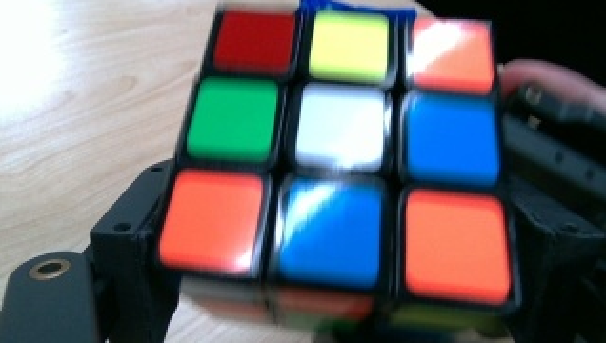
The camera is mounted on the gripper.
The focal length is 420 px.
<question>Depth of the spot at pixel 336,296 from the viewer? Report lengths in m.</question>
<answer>~0.066 metres</answer>
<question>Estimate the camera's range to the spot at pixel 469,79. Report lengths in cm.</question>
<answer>~8.1 centimetres</answer>
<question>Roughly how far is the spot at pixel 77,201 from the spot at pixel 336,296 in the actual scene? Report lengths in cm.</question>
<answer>~18.2 centimetres</answer>
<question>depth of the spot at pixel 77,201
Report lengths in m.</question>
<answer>~0.203 metres</answer>
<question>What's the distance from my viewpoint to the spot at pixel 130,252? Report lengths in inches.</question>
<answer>~2.7 inches</answer>
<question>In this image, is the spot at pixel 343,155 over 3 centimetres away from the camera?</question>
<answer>Yep</answer>
